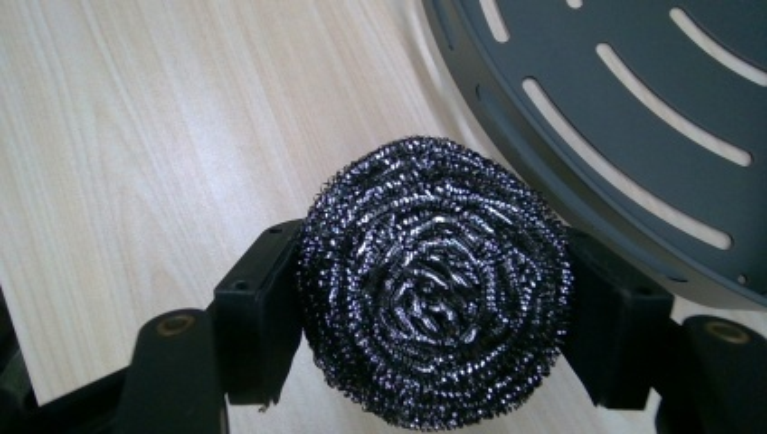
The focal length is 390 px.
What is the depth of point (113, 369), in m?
0.175
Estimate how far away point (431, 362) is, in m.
0.075
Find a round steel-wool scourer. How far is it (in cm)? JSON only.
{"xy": [435, 277], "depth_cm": 7.3}
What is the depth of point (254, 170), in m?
0.185
